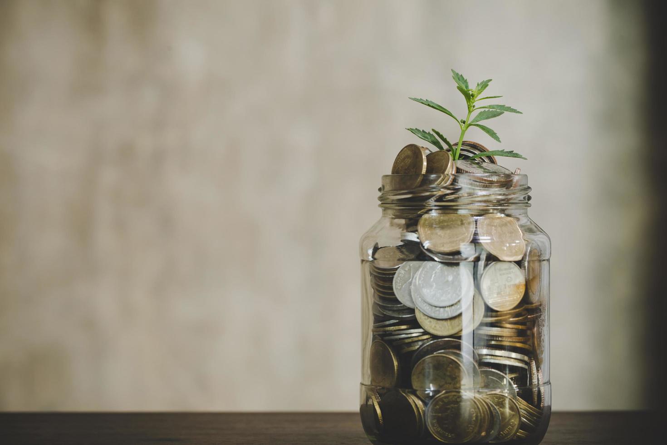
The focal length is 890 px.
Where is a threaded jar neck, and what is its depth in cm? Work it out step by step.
Location: (453, 193)
Edges: (377, 197), (529, 190)
Size in pixels = √((529 - 377)² + (197 - 190)²) = 152 px
Physical size ≈ 6.0 cm
Depth = focal length · physical size / size in pixels = 890 · 6.0 / 152 = 35.1 cm
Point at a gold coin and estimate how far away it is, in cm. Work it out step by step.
Location: (438, 373)
Edges: (410, 375), (465, 371)
Size in pixels = √((465 - 410)² + (375 - 371)²) = 55 px
Physical size ≈ 2.1 cm
Depth = focal length · physical size / size in pixels = 890 · 2.1 / 55 = 34.0 cm
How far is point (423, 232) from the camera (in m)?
0.346
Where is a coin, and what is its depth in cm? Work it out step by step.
Location: (443, 346)
Edges: (415, 352), (472, 347)
Size in pixels = √((472 - 415)² + (352 - 347)²) = 57 px
Physical size ≈ 2.2 cm
Depth = focal length · physical size / size in pixels = 890 · 2.2 / 57 = 34.4 cm
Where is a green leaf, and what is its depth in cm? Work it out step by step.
Location: (497, 154)
Edges: (468, 158), (525, 157)
Size in pixels = √((525 - 468)² + (158 - 157)²) = 57 px
Physical size ≈ 2.3 cm
Depth = focal length · physical size / size in pixels = 890 · 2.3 / 57 = 35.9 cm
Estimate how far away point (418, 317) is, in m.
0.340
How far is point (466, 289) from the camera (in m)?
0.341
